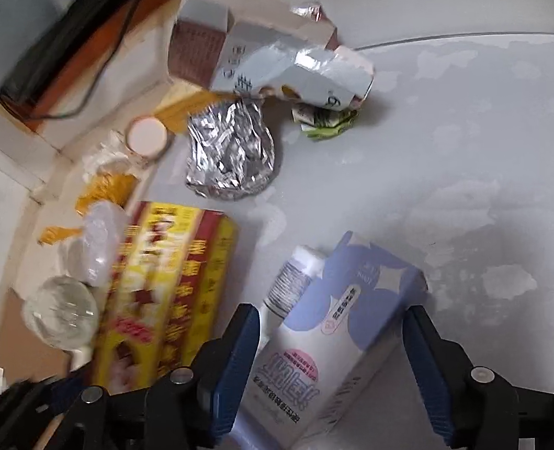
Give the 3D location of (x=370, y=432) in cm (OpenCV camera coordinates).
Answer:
(3.8, 9.2, 11.9)

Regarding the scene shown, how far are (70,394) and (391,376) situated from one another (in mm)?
161

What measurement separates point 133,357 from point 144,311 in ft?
0.077

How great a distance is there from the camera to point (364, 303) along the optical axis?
108 mm

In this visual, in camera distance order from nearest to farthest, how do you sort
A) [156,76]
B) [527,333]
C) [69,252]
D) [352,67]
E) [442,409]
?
[442,409]
[527,333]
[352,67]
[69,252]
[156,76]

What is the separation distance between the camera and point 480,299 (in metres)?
0.120

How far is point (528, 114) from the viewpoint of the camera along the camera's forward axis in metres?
0.141

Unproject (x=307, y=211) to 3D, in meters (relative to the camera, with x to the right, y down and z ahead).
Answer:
(0.018, -0.008, 0.193)

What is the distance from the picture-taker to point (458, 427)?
0.056 meters

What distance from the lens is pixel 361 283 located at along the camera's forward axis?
11.1 cm

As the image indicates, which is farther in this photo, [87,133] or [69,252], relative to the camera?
[87,133]

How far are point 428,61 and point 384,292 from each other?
0.190 m

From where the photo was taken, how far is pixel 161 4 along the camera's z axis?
250 mm

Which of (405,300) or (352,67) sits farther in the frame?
(352,67)

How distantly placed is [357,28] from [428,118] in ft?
0.396

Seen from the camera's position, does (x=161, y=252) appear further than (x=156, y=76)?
No

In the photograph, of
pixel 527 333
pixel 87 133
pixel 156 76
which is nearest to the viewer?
pixel 527 333

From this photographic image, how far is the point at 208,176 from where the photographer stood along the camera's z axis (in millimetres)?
211

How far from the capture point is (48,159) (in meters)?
0.556

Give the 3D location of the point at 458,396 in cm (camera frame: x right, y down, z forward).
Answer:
(4.3, 4.3, 6.3)

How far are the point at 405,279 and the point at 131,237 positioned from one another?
0.453 ft

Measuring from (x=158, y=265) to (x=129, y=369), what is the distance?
54 mm

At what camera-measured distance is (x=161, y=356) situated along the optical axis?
0.138 m
